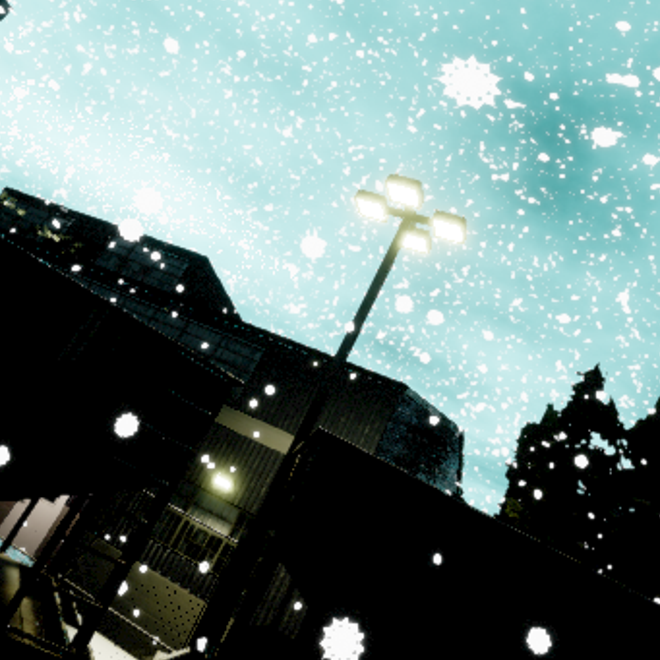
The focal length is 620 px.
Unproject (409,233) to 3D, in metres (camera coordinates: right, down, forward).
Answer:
(1.77, -2.16, 13.34)

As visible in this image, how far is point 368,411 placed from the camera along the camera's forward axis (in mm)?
16163

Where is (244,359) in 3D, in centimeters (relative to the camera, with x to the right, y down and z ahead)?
(-230, 69, 1775)

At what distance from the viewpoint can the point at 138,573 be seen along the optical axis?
52.2ft

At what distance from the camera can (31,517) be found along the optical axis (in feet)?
63.7

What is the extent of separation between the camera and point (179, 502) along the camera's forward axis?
16.5 meters

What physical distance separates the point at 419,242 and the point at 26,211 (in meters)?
19.9

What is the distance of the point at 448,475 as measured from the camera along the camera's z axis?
92.1 ft

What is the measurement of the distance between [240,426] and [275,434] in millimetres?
980

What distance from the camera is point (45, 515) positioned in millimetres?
19318

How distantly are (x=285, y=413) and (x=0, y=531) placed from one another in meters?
9.29

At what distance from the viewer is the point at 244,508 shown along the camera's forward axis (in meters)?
15.9

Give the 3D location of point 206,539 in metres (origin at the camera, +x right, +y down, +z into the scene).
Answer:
(-2.86, 4.79, 15.99)

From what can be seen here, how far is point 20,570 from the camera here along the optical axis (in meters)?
8.30

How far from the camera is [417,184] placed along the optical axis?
1165 cm
